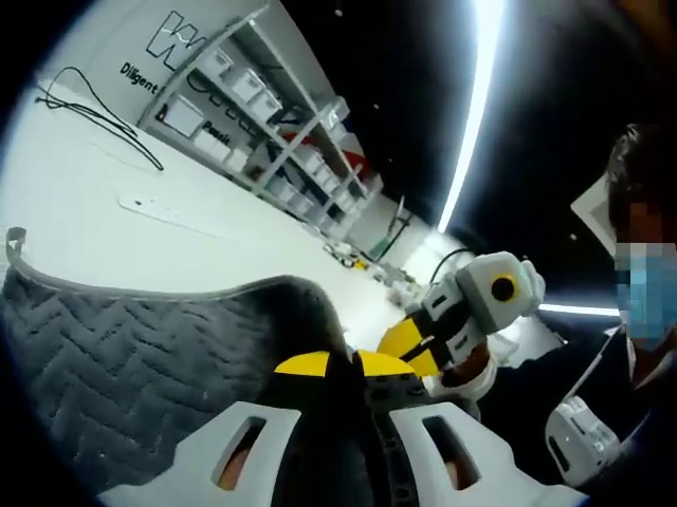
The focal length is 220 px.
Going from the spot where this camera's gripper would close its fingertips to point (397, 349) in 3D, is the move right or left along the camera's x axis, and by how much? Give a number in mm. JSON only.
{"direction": "right", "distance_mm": 43}

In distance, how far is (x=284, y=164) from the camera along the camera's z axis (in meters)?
3.262

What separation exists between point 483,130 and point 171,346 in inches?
122.93

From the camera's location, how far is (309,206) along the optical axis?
3.631 metres

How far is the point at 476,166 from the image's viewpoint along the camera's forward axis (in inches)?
110.46

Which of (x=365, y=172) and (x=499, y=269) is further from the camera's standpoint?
(x=365, y=172)

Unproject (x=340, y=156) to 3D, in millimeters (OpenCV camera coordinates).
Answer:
(-36, -1471, 3208)

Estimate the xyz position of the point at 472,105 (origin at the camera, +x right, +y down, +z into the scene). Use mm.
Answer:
(1203, -1374, 1481)

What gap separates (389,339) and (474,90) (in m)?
2.167

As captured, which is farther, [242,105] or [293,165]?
[293,165]

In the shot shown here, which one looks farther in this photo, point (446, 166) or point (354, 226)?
point (354, 226)

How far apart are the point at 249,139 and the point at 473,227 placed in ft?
16.051

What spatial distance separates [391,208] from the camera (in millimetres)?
5973

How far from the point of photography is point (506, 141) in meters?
1.922

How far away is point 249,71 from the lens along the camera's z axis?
129.7cm

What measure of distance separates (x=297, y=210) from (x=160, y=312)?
3.463 m

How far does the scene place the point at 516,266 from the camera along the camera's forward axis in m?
0.161

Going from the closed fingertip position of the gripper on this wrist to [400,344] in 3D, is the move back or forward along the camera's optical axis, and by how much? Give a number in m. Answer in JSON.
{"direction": "forward", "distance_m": 0.030}

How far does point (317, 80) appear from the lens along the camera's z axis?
2539mm

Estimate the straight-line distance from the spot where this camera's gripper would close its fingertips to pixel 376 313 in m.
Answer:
0.552

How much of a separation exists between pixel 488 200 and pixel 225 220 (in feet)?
13.645

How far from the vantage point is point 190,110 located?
4.445 feet

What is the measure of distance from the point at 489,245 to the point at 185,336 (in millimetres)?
5966

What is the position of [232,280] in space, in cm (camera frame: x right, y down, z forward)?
(-13.1, 3.2, 24.4)

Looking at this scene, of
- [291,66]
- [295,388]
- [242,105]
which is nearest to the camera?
[295,388]

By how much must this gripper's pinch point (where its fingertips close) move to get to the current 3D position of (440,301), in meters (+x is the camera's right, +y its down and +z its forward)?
(0.095, -0.005, 0.070)

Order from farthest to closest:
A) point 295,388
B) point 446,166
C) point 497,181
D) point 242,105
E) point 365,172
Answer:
point 365,172, point 446,166, point 497,181, point 242,105, point 295,388
